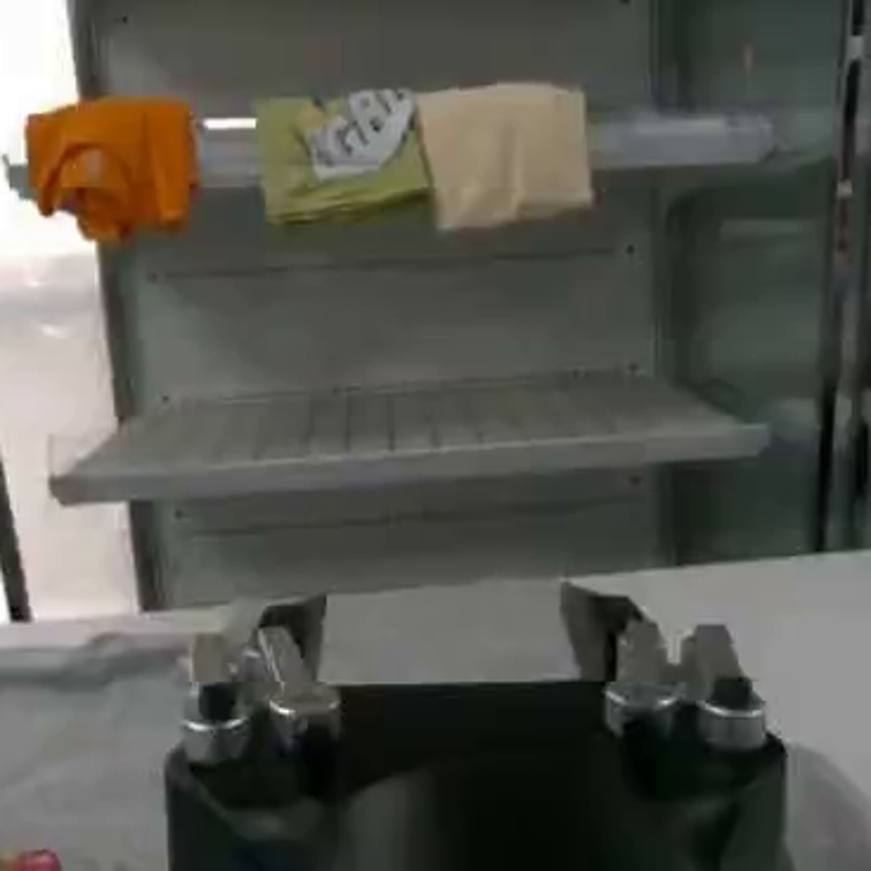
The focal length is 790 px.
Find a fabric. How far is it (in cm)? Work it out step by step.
Position in the image: (502, 131)
Endpoints: (428, 163), (585, 145)
Apparent span = sqrt((585 - 428)^2 + (163 - 145)^2) = 158 px
Physical span ≈ 18.4 cm
Depth = focal length * physical span / apparent span = 790 * 18.4 / 158 = 92.0 cm
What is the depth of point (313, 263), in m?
1.27
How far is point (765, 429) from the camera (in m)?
1.00
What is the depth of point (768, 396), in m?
1.03
